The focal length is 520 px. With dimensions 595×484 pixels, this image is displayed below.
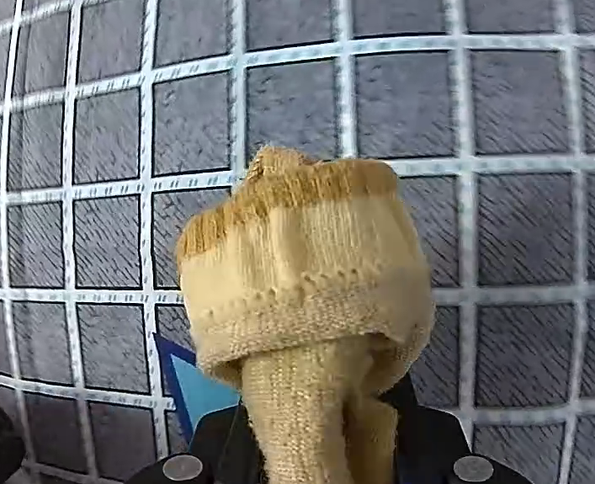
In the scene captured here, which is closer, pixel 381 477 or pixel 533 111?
pixel 381 477

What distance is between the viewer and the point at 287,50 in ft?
0.570

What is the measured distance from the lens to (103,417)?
0.202 m

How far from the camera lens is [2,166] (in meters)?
0.209

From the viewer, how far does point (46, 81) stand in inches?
7.91

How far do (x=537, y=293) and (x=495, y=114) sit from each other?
6.0 cm

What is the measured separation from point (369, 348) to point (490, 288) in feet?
0.306

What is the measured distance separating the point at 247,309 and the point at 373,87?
0.111 meters

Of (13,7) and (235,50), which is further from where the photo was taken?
(13,7)

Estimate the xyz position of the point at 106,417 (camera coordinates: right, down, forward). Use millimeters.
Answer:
(-82, 75, 202)

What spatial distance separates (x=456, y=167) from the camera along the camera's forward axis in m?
0.162

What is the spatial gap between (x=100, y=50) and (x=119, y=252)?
8.3 cm

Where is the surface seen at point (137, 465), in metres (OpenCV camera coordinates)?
(-0.069, 0.095, 0.200)

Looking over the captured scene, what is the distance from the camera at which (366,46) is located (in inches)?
6.56

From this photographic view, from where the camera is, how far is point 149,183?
19.0cm

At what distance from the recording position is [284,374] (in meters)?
0.079

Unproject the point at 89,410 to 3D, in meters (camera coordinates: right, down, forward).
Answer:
(-0.090, 0.072, 0.204)

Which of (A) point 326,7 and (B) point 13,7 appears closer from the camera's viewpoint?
(A) point 326,7

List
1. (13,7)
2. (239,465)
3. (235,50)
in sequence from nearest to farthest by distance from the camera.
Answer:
(239,465), (235,50), (13,7)

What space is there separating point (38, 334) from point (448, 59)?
0.200m

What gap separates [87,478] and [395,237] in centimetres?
20.0

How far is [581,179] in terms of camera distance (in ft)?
0.495

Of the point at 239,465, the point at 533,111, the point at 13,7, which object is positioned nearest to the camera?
the point at 239,465
